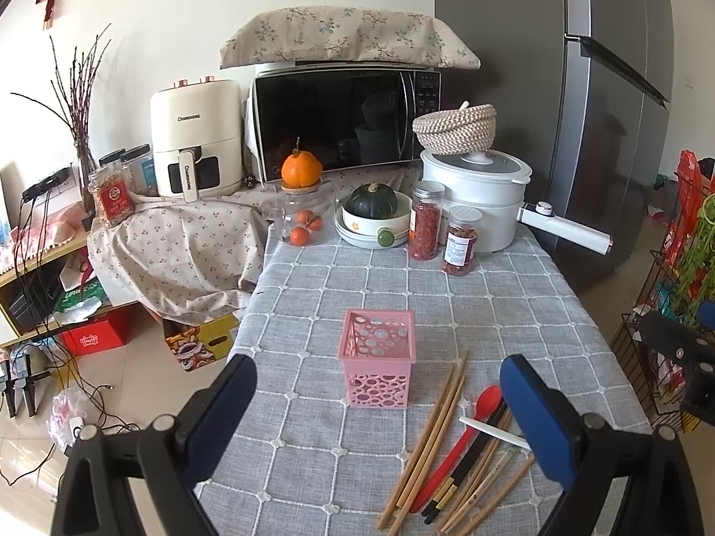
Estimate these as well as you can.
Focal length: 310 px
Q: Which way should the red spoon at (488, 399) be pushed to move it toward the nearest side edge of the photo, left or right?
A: right
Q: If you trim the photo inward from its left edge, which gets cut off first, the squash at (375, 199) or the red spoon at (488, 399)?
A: the squash
